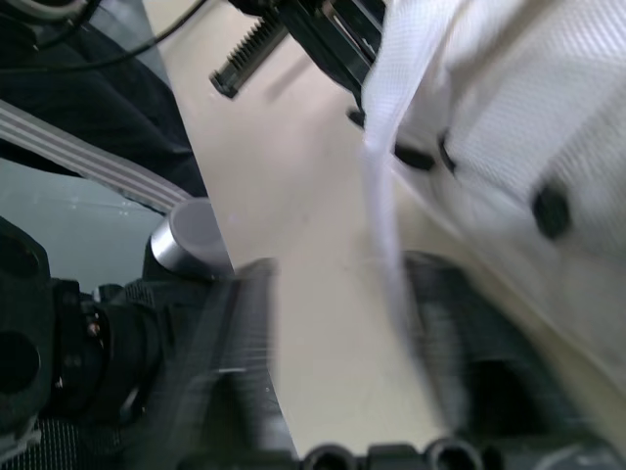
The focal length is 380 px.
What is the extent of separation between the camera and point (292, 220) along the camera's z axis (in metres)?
0.187

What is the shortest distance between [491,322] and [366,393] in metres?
0.085

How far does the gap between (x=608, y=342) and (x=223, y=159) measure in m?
0.200

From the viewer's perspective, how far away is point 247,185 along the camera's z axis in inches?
8.29

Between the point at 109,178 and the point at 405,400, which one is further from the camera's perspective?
the point at 109,178

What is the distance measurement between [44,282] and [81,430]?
0.115 metres

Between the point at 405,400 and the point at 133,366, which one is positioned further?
the point at 133,366

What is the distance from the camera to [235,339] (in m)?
0.067

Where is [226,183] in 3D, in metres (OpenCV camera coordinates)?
(-0.051, -0.032, 0.220)

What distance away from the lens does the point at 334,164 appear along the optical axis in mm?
183

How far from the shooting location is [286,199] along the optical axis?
7.63 inches

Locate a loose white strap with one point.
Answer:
[383, 216]

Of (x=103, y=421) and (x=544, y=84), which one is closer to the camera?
(x=544, y=84)

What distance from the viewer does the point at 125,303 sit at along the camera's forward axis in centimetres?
29.8

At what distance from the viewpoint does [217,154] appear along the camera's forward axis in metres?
0.231

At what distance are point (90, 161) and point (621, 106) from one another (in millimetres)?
859

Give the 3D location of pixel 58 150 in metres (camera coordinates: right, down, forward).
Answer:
(-0.485, -0.170, 0.708)

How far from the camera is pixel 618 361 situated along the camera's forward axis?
0.283 feet
